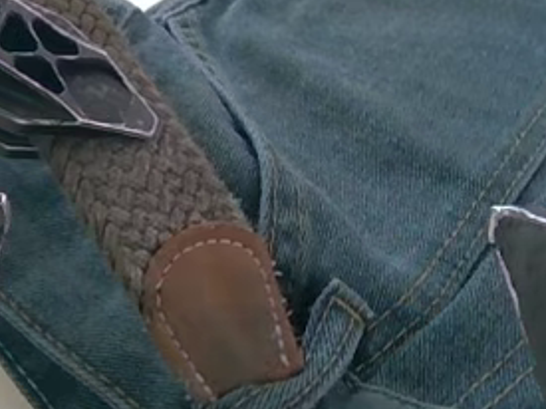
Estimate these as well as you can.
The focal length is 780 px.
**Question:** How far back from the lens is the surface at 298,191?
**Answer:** Around 21 centimetres

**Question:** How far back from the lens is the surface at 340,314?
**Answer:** Around 19 centimetres

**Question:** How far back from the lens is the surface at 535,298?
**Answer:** Around 10 centimetres

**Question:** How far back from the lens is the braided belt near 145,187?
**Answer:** Around 16 centimetres

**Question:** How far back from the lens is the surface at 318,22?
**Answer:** Around 29 centimetres

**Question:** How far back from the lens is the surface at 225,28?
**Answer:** Around 29 centimetres

